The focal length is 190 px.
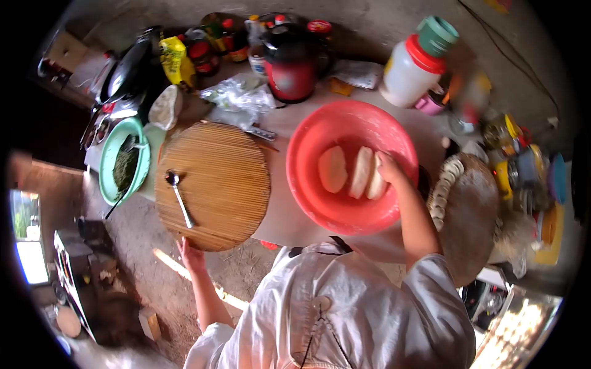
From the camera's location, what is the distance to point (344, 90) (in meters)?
0.623

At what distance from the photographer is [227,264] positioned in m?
1.274

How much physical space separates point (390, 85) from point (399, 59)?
106mm

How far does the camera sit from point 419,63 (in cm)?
37.7

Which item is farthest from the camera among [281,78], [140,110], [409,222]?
[140,110]

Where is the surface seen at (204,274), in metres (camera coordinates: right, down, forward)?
(-0.252, 0.250, 0.410)

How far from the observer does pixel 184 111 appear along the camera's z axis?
620mm

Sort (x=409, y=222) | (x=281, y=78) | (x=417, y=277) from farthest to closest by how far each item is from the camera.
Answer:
(x=281, y=78)
(x=409, y=222)
(x=417, y=277)

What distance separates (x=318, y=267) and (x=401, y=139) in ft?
1.400

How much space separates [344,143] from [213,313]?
25.69 inches

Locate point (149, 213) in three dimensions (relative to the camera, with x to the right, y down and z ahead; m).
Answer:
(-1.420, 0.317, 1.345)

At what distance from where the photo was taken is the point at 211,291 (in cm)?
38.9

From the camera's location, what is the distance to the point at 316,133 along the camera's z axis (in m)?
0.527

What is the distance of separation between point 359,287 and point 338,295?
0.106 ft

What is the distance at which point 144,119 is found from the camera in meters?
0.558

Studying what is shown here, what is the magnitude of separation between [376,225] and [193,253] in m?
0.499

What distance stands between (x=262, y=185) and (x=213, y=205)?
0.149 m

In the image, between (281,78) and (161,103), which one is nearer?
(281,78)

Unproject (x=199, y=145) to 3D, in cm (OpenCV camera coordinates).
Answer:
(-28.8, -10.1, 48.6)

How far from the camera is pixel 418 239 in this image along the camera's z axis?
0.300 metres

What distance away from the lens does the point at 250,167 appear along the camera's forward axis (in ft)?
1.637

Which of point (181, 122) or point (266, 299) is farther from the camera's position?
point (181, 122)

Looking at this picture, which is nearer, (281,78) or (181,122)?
(281,78)
